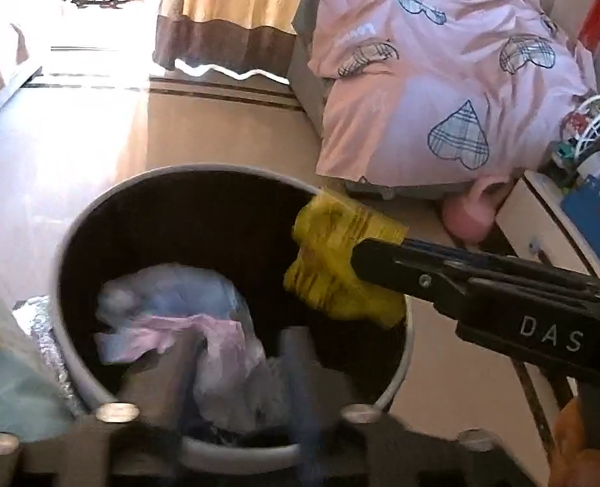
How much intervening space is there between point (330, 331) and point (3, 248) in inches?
30.32

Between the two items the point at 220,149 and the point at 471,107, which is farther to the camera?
the point at 220,149

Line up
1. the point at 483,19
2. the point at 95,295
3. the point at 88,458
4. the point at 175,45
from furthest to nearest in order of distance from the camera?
the point at 175,45, the point at 483,19, the point at 95,295, the point at 88,458

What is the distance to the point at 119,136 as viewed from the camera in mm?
1103

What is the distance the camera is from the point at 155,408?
3.06 inches

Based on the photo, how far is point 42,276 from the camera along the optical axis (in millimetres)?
674

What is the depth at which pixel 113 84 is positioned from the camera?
134.7 centimetres

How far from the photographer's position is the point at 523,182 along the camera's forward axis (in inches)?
40.70

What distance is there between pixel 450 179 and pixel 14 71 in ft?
4.60

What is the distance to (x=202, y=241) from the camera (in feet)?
0.91

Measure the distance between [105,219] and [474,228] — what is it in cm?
115.0

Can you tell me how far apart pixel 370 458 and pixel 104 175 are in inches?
41.30

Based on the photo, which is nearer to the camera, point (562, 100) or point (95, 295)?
point (95, 295)

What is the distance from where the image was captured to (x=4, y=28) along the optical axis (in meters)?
0.82

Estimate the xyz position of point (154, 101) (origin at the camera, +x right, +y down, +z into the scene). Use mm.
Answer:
(-520, -524, 1325)

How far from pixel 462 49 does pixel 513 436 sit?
104.5 centimetres

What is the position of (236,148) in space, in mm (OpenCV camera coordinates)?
(-196, -297, 1212)

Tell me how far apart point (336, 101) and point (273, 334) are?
0.91m

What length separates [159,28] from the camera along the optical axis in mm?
1412

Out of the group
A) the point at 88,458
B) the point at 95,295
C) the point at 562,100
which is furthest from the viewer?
the point at 562,100

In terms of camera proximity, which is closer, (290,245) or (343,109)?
(290,245)

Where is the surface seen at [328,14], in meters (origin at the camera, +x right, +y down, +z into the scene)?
(0.120, -0.765, 1.186)

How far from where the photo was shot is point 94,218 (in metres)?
0.21
